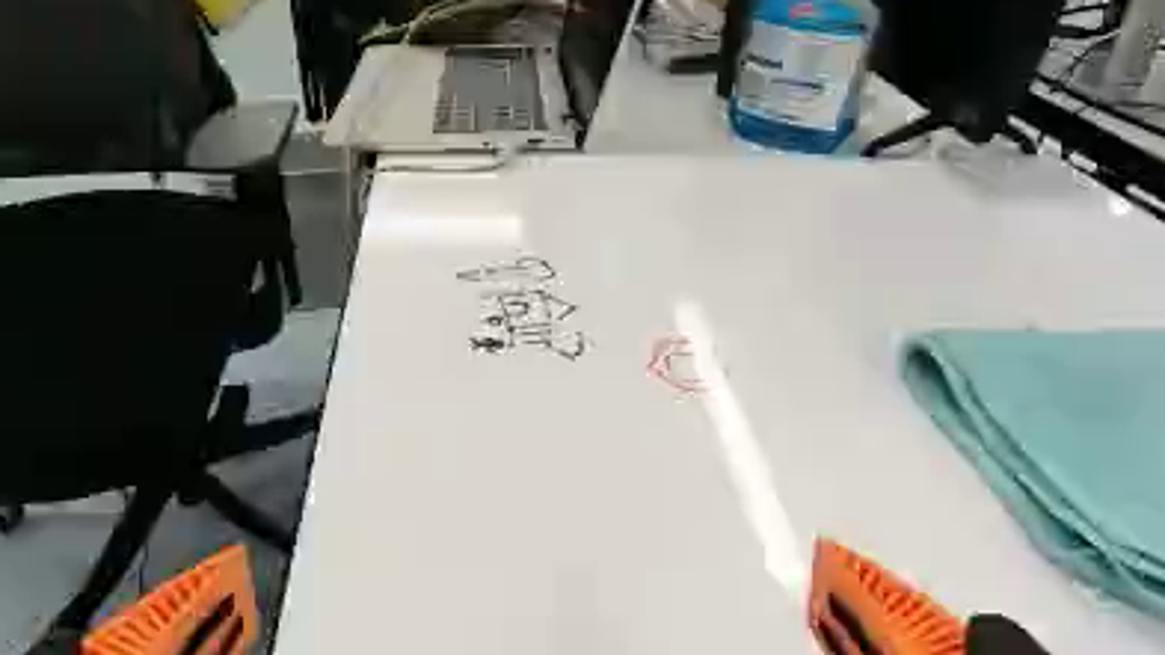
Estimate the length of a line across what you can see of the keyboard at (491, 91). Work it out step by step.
Real size: about 9.9 cm
Edge pixels: (440, 91), (540, 91)
Size in pixels = 540 - 440 = 100 px
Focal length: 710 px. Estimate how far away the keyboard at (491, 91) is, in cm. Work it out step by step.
Depth = focal length * real size / size in pixels = 710 * 9.9 / 100 = 70.3 cm
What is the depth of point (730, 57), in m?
0.73
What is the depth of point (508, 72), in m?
0.74
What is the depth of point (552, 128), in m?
0.63
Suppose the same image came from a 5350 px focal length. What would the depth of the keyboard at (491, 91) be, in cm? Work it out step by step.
Depth = focal length * real size / size in pixels = 5350 * 9.9 / 100 = 529.6 cm
